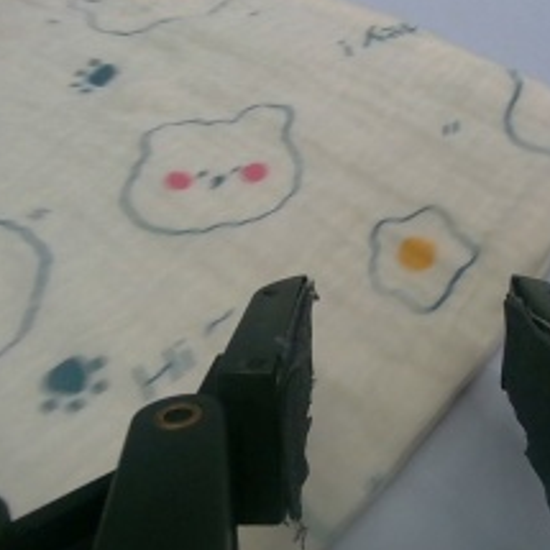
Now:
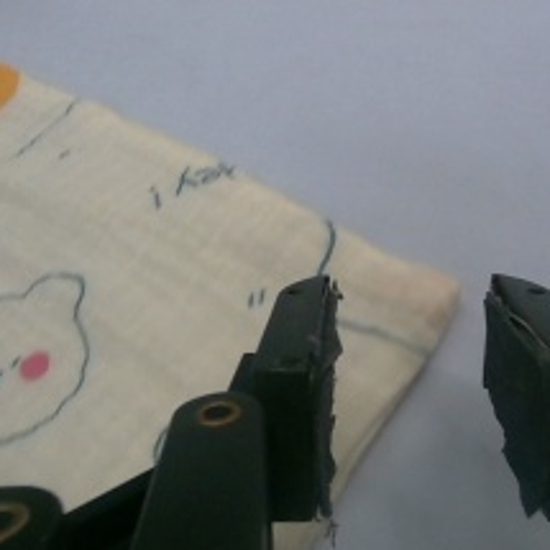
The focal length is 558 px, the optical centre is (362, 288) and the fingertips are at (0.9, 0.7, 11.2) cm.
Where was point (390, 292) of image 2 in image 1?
out of view
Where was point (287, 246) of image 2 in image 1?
[476, 88]
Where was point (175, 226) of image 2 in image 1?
[368, 70]
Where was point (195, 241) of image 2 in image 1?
[389, 82]
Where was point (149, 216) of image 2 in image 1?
[343, 62]
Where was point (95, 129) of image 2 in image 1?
out of view
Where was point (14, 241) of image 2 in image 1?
[219, 79]
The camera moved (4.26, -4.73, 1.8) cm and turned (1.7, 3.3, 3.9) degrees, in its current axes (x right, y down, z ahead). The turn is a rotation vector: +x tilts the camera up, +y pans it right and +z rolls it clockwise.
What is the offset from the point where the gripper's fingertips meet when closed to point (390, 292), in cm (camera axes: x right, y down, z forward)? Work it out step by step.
Same point in image 1: out of view, so can't triangulate
Depth ~ 14.6 cm
Right of the camera = (x - centre x) * depth / focal length = (390 - 362) * 14.6 / 558 = 0.7 cm
Down from the camera = (y - centre y) * depth / focal length = (292 - 288) * 14.6 / 558 = 0.1 cm
From the fingertips = (right, down, depth) - fingertips = (0.7, 0.1, 14.6) - (0.9, 0.7, 11.2) = (-0.2, -0.6, 3.4) cm
Would the fingertips close on that exact spot? no
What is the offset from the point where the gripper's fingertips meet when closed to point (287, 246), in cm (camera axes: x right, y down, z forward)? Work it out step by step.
Same point in image 1: (476, 88)
Lens distortion: small
Without the rotation = (476, 88) rotated by (-1.7, -3.3, -3.9) degrees = (429, 102)
Parallax in y = 102 - 246 = -144 px
Pixels from centre = 102 - 288 = -186 px
Depth = (focal length * move down - pixels from centre * move ahead) / parallax = (558 * (-4.73) - (-186) * 1.8) / (-144) = (-2639.34 - (-334.8)) / (-144) = -2304.54 / (-144) = 16.0 cm
Right of the camera = (x - centre x) * depth / focal length = (287 - 362) * 16.0 / 558 = -2.2 cm
Down from the camera = (y - centre y) * depth / focal length = (246 - 288) * 16.0 / 558 = -1.2 cm
From the fingertips = (right, down, depth) - fingertips = (-2.2, -1.2, 16.0) - (0.9, 0.7, 11.2) = (-3.1, -1.9, 4.8) cm
Would the fingertips close on that exact spot? no
